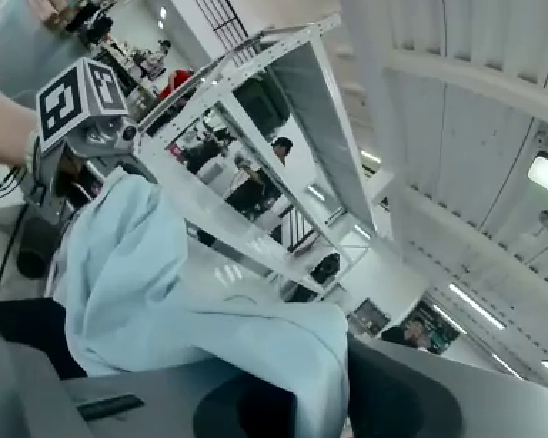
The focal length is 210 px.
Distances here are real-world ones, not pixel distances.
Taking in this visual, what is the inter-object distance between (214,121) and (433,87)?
20.470ft

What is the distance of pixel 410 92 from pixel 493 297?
378.7 cm

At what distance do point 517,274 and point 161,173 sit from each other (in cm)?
341.7

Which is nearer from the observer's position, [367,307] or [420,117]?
[420,117]

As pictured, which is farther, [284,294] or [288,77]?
[284,294]

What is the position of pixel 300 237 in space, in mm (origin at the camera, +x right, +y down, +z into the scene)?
(721, 520, 5998)

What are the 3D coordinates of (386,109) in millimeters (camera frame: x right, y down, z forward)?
(1031, -1100, 1769)

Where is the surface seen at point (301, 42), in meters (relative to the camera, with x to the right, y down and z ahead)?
(0.068, -0.697, 0.717)

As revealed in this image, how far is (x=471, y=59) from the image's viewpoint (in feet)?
2.767

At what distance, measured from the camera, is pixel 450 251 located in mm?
2852

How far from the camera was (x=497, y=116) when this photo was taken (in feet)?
3.034

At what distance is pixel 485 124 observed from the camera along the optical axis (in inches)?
41.81

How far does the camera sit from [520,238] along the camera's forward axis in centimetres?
129.3

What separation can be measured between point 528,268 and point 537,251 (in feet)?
1.298

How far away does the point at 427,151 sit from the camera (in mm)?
1911

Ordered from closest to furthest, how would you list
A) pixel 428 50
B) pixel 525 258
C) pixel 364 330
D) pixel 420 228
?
1. pixel 428 50
2. pixel 525 258
3. pixel 420 228
4. pixel 364 330

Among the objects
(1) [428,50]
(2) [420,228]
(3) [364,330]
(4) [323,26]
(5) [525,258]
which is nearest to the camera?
(4) [323,26]

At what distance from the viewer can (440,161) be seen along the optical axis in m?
1.824

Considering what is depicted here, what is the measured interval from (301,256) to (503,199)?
2275 millimetres

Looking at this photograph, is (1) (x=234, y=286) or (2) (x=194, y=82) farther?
(1) (x=234, y=286)

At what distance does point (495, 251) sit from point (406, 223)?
1937 mm

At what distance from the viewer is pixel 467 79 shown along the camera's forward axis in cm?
85.5

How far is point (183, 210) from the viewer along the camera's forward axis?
0.929 metres
